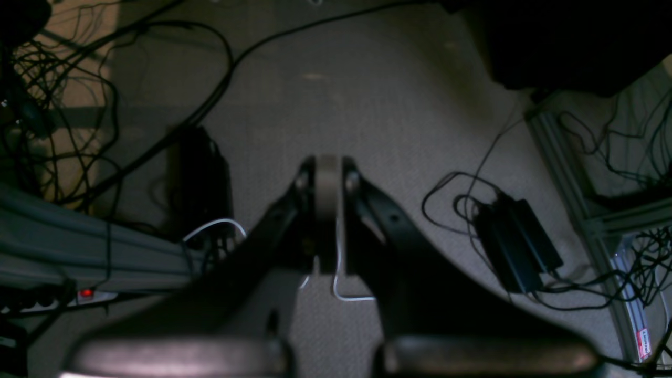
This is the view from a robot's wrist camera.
<question>In the real world, how wide is the black power adapter seen at <521, 252>?
A. 17 cm
B. 12 cm
C. 36 cm
D. 25 cm</question>
<answer>A. 17 cm</answer>
<question>What is the depth value of the black power adapter seen at <521, 252>?
A. 78 cm
B. 11 cm
C. 21 cm
D. 40 cm</question>
<answer>A. 78 cm</answer>
